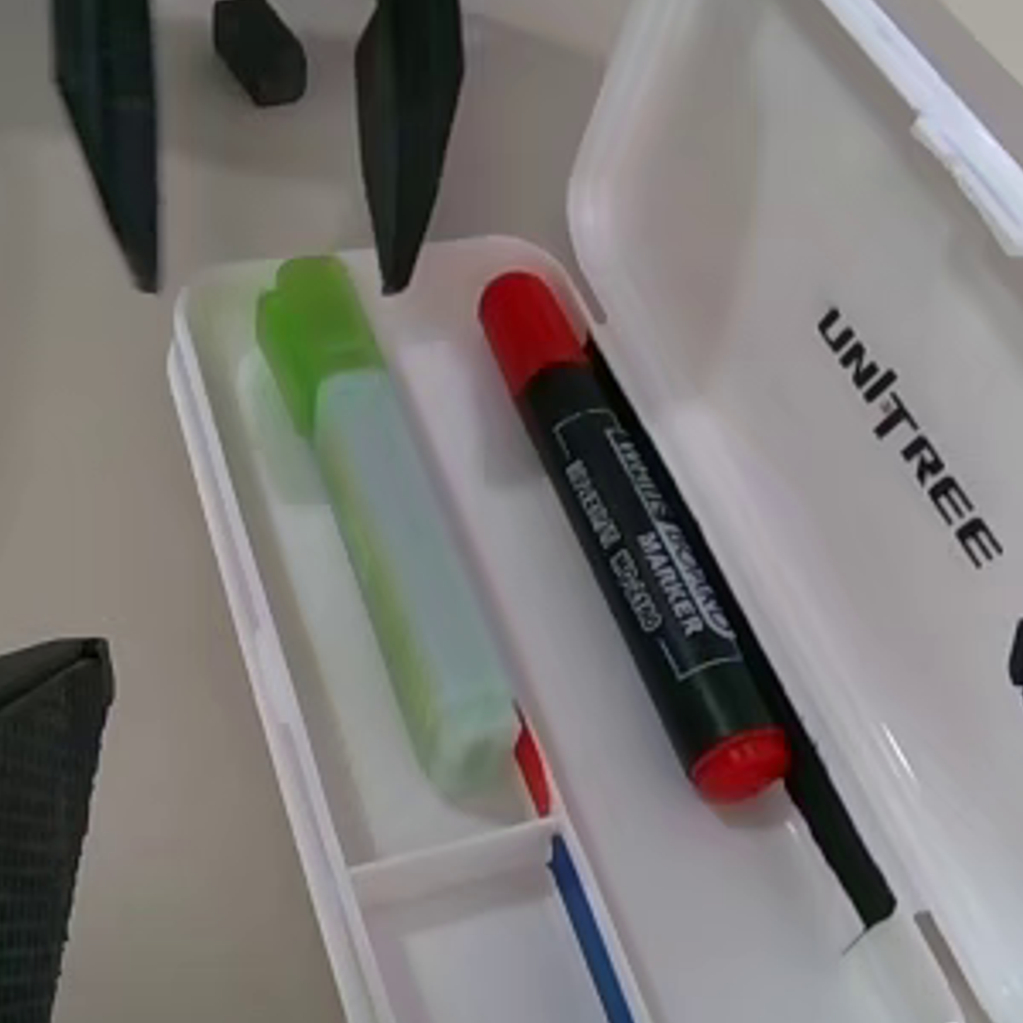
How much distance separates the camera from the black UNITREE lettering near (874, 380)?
22.1 cm
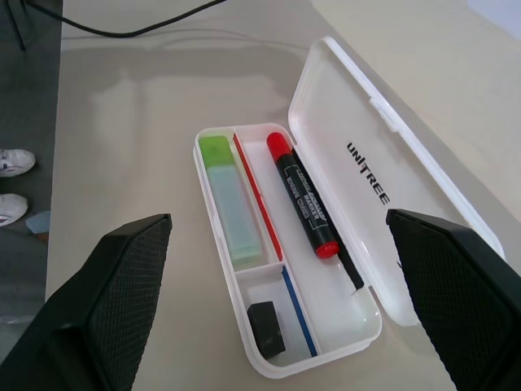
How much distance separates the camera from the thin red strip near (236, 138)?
28.7 cm
